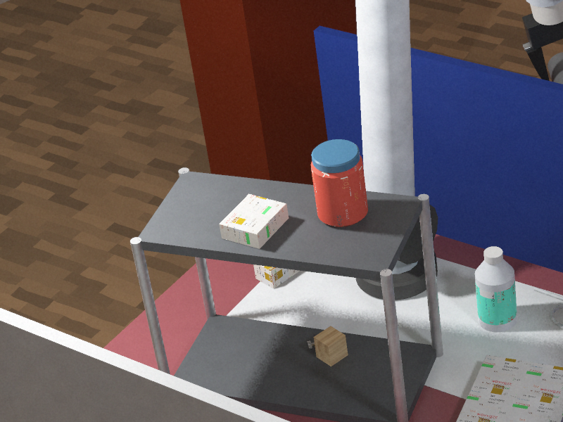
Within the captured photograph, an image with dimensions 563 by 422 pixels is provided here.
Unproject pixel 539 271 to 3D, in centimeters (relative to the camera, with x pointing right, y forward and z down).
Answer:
(43.5, 290.8, 10.1)

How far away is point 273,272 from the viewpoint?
2.94 m

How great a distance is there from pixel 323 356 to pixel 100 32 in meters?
2.60

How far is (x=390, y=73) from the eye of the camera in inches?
105.74

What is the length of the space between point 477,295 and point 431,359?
0.13m

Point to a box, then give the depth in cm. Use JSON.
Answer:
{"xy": [254, 221], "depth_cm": 254.4}

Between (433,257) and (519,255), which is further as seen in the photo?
(519,255)

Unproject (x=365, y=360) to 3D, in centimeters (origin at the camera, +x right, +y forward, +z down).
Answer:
(13.4, 275.1, 23.9)

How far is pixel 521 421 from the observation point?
257.4cm

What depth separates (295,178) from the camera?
403.7 centimetres

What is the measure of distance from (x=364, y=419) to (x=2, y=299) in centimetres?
170.1

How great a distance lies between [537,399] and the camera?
8.559ft

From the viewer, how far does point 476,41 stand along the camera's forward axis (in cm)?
484.3

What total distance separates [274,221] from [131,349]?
1.490 ft

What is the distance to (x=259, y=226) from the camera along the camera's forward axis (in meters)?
2.53

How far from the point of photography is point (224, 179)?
2692 millimetres

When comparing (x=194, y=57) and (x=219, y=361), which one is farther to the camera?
(x=194, y=57)

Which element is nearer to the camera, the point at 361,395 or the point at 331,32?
the point at 361,395

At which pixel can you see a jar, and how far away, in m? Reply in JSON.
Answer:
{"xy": [339, 183], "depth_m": 2.499}
